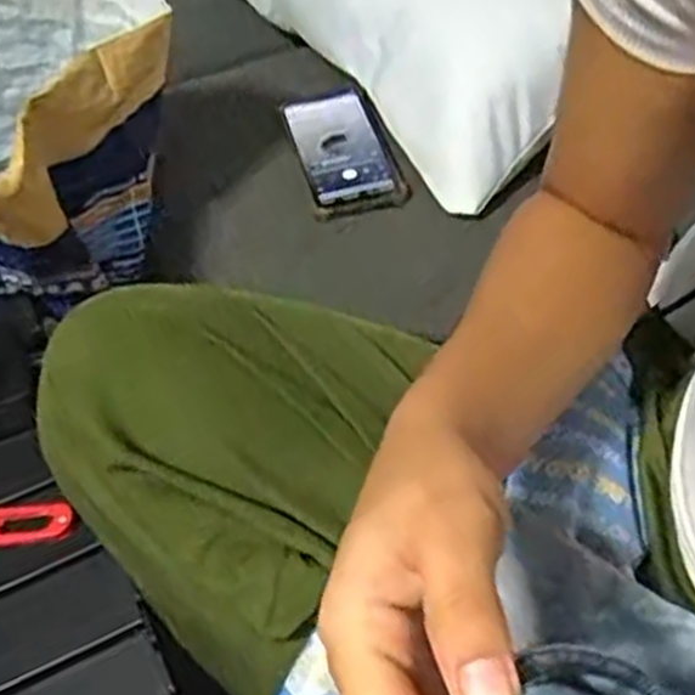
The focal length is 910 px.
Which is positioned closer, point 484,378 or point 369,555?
point 369,555

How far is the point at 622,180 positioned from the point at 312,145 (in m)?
0.461

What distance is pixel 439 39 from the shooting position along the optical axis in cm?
73.2

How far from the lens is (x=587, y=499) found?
1.402ft

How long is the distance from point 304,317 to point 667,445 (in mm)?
206

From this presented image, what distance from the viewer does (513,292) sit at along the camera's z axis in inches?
15.65

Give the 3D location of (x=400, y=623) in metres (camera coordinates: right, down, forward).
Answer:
(0.014, 0.071, 0.232)

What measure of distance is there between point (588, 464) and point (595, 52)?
0.190m

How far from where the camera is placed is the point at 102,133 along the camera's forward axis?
0.641 meters

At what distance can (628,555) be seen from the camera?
0.415 meters

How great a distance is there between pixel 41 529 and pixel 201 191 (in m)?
0.337

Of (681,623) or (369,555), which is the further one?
(681,623)

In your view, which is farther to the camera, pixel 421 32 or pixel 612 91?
pixel 421 32

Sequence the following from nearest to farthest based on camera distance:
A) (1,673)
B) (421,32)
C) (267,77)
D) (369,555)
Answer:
(369,555) < (1,673) < (421,32) < (267,77)

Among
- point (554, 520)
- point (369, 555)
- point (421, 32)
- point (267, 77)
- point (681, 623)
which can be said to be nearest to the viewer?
point (369, 555)

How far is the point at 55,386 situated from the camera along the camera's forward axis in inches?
18.30

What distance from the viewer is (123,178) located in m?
0.700

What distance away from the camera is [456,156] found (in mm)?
721

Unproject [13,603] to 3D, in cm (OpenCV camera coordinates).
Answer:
(-18.7, 14.4, 51.7)

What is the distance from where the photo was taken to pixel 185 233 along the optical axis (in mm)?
776

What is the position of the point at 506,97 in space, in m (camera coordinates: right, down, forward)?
(0.124, -0.193, 0.714)

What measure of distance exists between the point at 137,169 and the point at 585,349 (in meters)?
0.428

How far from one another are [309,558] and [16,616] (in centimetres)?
18.6
